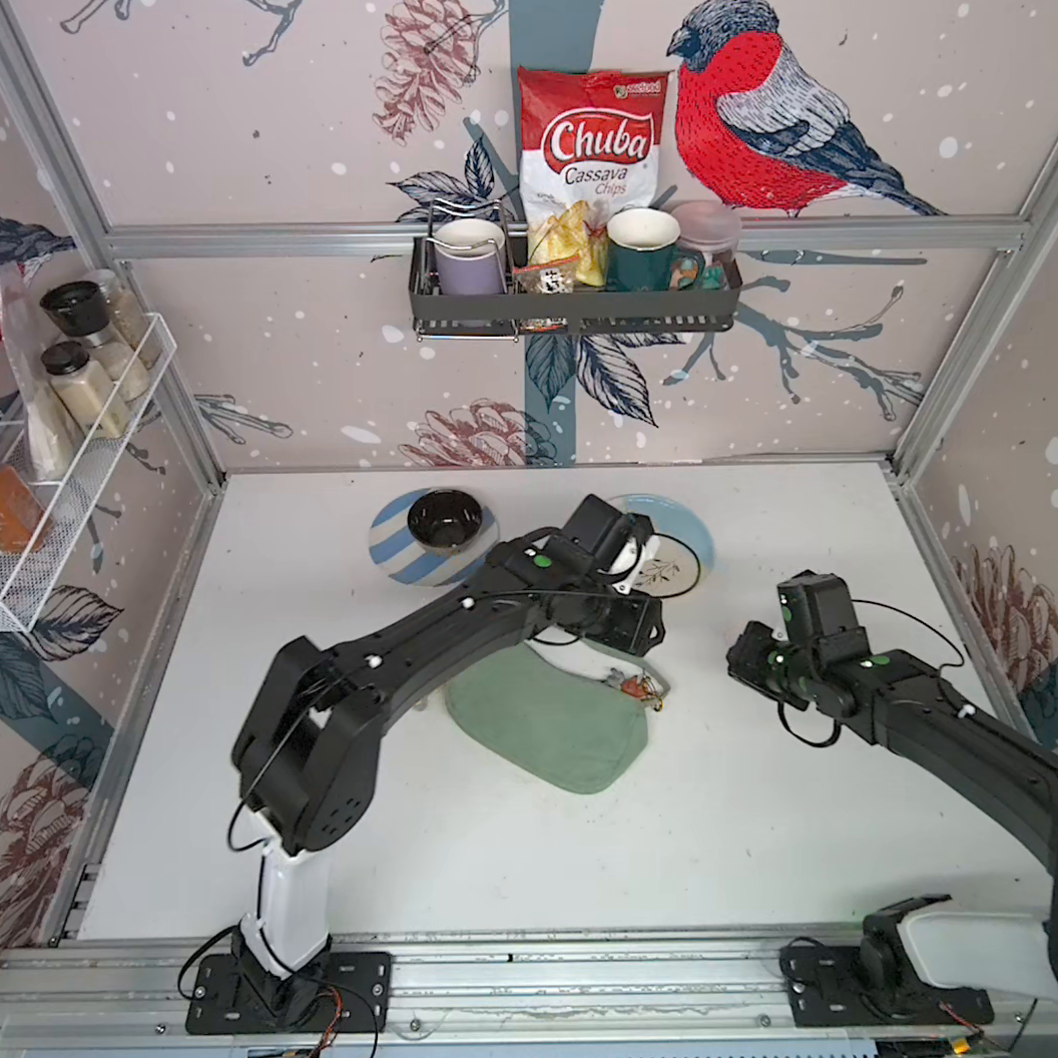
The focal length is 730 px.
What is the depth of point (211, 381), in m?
1.142
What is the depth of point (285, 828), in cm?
49.4
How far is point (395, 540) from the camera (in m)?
1.138
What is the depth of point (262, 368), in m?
1.114
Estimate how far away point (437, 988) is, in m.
0.759
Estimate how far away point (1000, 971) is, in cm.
54.1
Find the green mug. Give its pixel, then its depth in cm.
(645, 248), 80.7 cm
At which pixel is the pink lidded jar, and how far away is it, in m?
(711, 230), 0.860 m
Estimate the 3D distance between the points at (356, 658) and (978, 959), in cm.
53.0
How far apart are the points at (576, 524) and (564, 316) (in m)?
0.312
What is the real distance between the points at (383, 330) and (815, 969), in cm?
97.3
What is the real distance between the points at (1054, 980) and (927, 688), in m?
0.207
